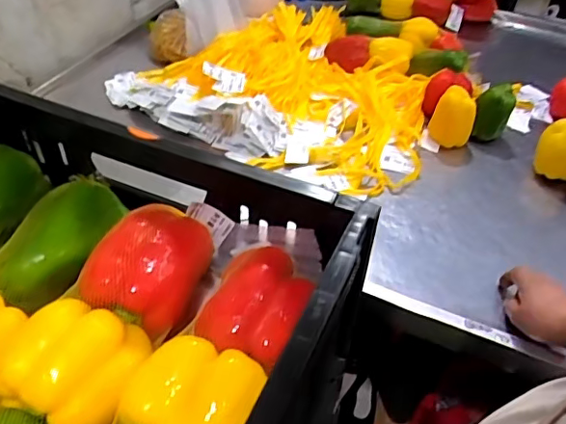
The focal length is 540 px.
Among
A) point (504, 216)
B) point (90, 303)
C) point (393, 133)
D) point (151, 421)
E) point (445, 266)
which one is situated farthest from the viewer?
point (393, 133)

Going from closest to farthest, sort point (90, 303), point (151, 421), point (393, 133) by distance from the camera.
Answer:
point (151, 421) → point (90, 303) → point (393, 133)

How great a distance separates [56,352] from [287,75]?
0.788 metres

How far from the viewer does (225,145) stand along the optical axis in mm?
977

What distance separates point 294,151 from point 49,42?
1.846ft

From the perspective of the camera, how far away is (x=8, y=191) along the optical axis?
461 millimetres

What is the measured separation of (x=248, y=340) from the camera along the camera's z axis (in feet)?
1.181

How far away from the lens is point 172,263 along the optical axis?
391 mm

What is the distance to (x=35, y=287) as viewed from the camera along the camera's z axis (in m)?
0.414

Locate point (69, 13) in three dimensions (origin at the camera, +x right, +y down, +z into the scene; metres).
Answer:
(-0.441, -0.410, 1.117)

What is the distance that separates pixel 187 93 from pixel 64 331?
699 millimetres

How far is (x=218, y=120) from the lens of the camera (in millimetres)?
977

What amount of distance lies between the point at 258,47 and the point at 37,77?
44.8 centimetres

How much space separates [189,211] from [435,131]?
25.73 inches

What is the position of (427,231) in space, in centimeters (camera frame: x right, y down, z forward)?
(22.4, 3.1, 83.6)

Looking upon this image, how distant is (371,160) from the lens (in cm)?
94.5

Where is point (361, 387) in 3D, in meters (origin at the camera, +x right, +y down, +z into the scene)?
(0.174, 0.393, 1.204)

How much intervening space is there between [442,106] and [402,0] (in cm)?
44.8

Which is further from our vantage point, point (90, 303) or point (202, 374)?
point (90, 303)

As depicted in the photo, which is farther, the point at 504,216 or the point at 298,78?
the point at 298,78

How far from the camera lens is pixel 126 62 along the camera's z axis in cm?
115.3

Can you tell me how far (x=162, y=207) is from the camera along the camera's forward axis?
0.437 meters
